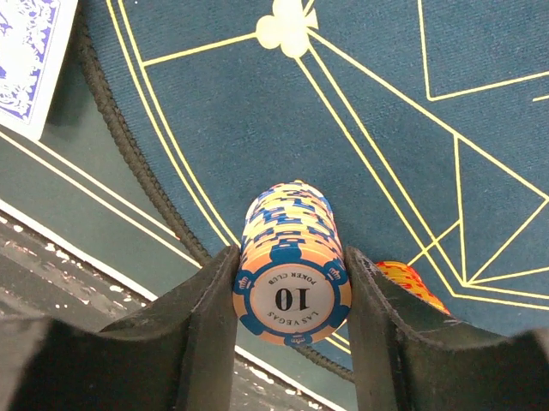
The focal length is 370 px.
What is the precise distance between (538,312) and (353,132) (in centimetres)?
15.1

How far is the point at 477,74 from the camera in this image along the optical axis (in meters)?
0.15

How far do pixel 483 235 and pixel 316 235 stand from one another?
0.11 metres

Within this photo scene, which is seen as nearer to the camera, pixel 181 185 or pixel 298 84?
pixel 298 84

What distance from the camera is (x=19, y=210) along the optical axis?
199 mm

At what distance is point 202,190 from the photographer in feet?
0.60

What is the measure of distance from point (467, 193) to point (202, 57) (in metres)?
0.14

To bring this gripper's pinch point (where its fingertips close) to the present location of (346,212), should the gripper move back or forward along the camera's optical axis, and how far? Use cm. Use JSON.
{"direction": "forward", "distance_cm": 3.6}

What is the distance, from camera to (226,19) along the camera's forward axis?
0.506ft

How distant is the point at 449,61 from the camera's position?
15.4 cm

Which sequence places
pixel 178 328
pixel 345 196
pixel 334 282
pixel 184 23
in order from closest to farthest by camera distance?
1. pixel 178 328
2. pixel 334 282
3. pixel 184 23
4. pixel 345 196

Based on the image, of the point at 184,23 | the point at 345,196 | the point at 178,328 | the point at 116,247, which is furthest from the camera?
the point at 116,247

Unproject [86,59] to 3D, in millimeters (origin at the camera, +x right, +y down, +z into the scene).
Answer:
(-80, -63, 164)

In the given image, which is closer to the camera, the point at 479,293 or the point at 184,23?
the point at 184,23

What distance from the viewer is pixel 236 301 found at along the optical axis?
11.3 centimetres

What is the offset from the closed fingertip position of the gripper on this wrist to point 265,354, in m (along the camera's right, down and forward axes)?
(-0.012, 0.063, 0.080)

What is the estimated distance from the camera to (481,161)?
6.68 inches

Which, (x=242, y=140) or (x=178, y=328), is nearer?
(x=178, y=328)

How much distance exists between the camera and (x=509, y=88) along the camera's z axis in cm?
15.7

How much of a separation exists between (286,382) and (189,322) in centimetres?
18.2

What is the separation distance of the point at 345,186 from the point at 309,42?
0.07 m

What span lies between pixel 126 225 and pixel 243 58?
0.343 feet

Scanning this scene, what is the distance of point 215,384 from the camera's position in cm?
9.1

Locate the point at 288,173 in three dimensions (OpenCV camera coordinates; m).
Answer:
(0.007, -0.015, 0.178)

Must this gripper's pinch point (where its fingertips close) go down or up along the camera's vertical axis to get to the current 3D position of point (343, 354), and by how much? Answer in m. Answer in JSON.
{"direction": "down", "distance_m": 0.062}

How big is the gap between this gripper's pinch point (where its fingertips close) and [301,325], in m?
0.03

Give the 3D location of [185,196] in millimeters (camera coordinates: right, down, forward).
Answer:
(-43, -4, 186)
